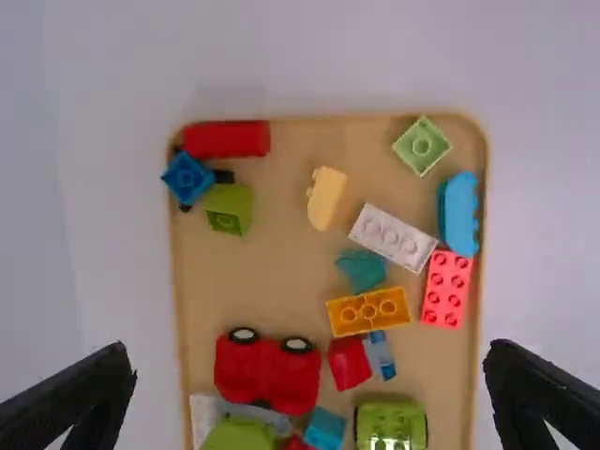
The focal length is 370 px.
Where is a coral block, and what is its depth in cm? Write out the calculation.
Position in the image: (447, 288)
Opposite edges: (425, 286), (468, 292)
Apparent size = sqrt((468 - 425)^2 + (292 - 286)^2) = 43 px
Physical size: about 3.3 cm
Distance from the camera = focal length * physical size / apparent size = 370 * 3.3 / 43 = 28.4 cm
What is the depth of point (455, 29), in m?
0.27
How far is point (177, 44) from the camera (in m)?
0.31
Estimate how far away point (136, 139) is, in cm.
32.7
